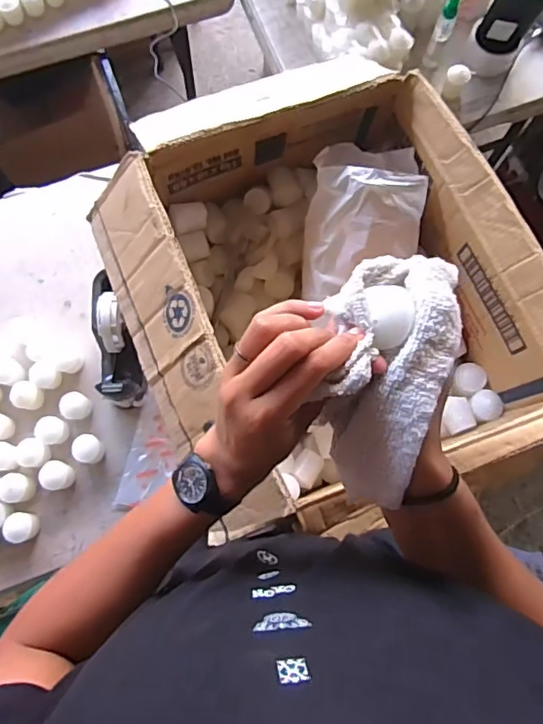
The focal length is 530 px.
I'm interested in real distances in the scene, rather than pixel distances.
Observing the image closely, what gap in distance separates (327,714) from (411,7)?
1.020 m

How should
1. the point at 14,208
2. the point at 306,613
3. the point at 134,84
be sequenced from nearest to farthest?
1. the point at 306,613
2. the point at 14,208
3. the point at 134,84

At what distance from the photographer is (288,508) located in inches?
18.25

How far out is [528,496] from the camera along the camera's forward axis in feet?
5.010

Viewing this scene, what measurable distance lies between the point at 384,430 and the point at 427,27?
36.35 inches

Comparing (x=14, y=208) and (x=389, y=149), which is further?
(x=14, y=208)

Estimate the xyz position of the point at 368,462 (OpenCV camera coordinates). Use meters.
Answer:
(0.061, 0.063, 0.334)

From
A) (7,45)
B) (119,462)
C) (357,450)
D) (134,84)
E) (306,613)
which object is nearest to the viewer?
(306,613)

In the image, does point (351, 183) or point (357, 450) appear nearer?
point (357, 450)

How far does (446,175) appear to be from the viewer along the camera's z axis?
603 mm

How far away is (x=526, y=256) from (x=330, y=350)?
1.208 ft

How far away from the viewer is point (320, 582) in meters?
0.334

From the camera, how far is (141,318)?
562 millimetres

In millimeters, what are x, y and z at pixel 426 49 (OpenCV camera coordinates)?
(281, -569, 949)

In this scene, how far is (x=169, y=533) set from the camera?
1.204 feet

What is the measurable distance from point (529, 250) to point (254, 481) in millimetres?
398

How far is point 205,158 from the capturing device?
603mm

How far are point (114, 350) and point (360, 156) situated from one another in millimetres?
408

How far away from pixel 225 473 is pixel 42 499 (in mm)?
517

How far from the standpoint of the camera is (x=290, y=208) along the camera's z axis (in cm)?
69.5

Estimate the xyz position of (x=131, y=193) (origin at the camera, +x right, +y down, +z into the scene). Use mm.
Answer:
(-148, -178, 546)

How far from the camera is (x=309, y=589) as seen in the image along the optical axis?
0.324 m

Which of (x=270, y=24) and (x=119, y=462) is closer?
(x=119, y=462)
